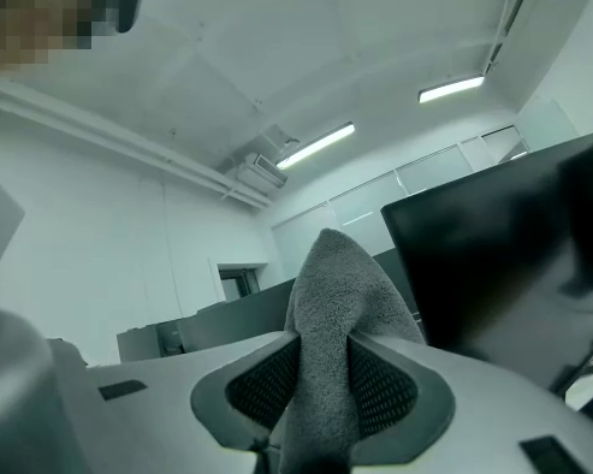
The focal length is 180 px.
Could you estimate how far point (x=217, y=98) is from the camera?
About 1.95 metres.
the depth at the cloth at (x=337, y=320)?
About 0.09 metres.
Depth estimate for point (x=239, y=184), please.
About 2.70 metres.
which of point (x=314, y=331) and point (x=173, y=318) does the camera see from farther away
Point (x=173, y=318).
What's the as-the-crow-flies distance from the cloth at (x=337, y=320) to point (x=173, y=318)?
About 2.02 metres.
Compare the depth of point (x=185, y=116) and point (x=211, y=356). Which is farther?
Point (x=185, y=116).
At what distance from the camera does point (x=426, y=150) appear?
About 2.31 metres.
